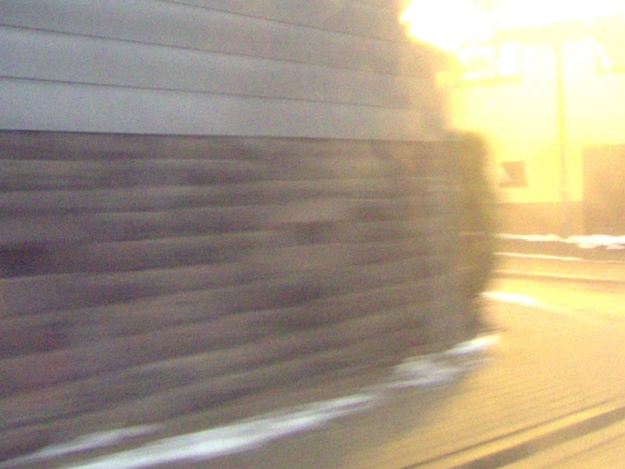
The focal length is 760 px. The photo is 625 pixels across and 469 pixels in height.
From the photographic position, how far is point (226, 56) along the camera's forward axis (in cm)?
516

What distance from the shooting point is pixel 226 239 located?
5209 millimetres

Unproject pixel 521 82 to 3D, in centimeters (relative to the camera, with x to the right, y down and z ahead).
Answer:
(588, -424, 2286)

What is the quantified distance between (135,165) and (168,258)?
0.64m

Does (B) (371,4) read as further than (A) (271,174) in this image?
Yes

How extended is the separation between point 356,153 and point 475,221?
7.11 feet

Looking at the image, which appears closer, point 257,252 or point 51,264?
point 51,264

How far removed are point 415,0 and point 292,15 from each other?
5.52ft

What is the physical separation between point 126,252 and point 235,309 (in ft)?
3.29

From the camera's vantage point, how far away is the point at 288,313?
18.6ft

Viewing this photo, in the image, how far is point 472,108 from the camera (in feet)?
76.6

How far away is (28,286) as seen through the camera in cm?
400

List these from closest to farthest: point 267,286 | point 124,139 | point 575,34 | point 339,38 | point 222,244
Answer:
1. point 124,139
2. point 222,244
3. point 267,286
4. point 339,38
5. point 575,34

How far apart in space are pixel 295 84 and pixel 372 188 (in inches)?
48.6

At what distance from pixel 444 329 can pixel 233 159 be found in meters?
3.05

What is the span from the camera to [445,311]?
7.46m

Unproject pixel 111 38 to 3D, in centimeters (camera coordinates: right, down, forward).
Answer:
(-120, -113, 439)

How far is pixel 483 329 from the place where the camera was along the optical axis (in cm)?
812

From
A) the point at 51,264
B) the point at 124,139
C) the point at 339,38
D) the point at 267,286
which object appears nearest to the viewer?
the point at 51,264

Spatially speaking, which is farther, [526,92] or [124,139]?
[526,92]

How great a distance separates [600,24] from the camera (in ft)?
72.6

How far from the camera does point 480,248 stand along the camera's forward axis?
26.2 feet

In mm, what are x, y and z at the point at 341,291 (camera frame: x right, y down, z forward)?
(208, 428, 6215)
